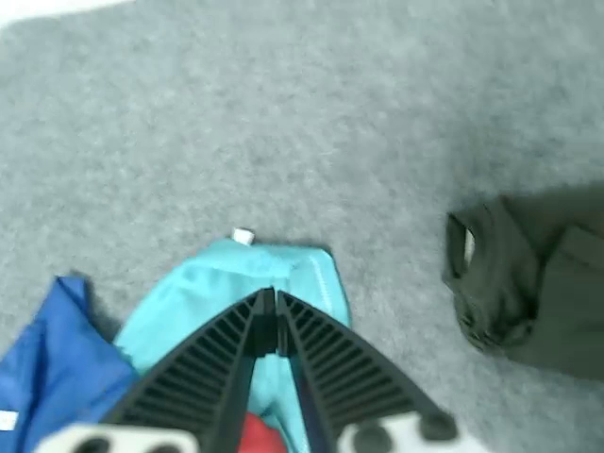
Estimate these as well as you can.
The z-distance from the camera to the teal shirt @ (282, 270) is 0.28 m.
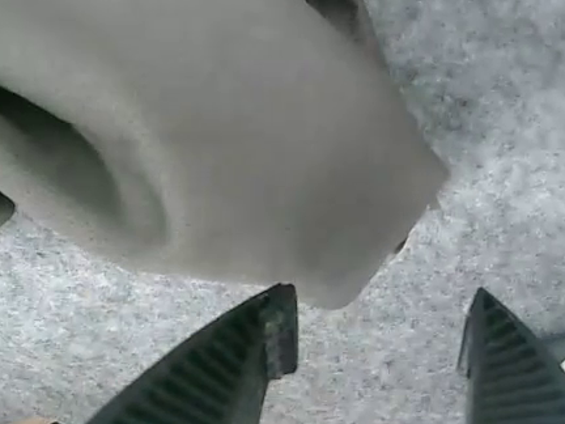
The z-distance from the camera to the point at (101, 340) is 0.24 m.
